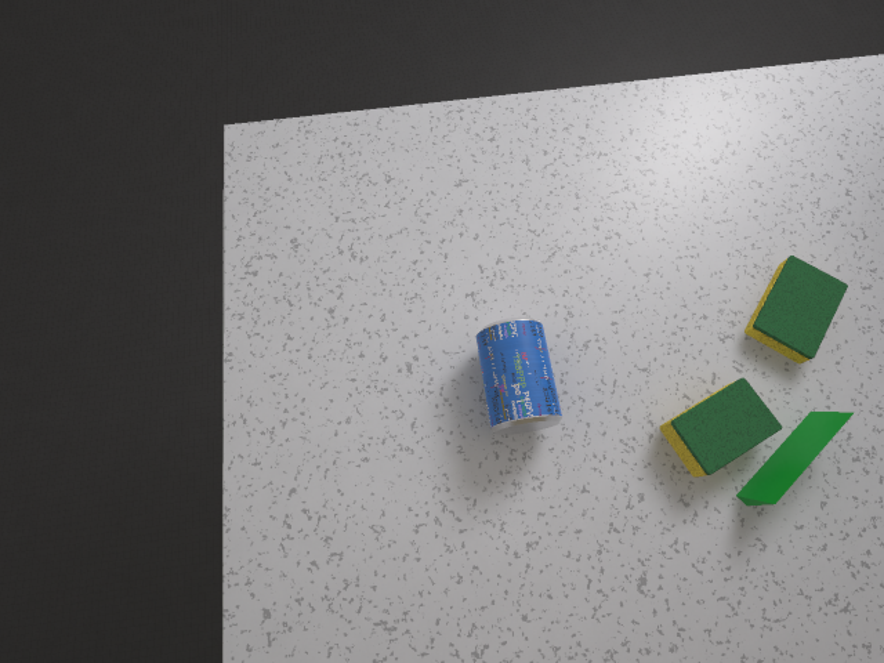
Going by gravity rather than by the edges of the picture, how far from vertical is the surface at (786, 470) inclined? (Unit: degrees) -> 15°
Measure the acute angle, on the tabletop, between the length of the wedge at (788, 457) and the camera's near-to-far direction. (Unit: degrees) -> 48°
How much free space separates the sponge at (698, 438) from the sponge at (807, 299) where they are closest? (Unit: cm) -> 6.8 cm
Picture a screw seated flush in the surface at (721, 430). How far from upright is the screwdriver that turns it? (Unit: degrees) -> 0°
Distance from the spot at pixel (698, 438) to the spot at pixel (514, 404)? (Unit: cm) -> 19.6 cm
